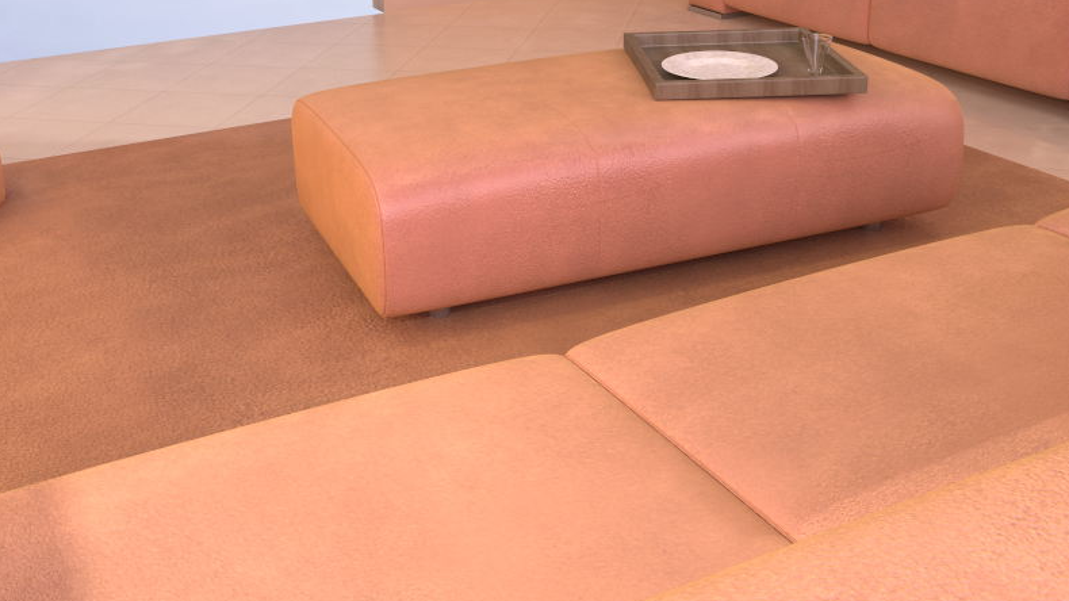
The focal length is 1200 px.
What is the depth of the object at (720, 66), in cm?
252.1
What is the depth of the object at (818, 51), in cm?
244.0
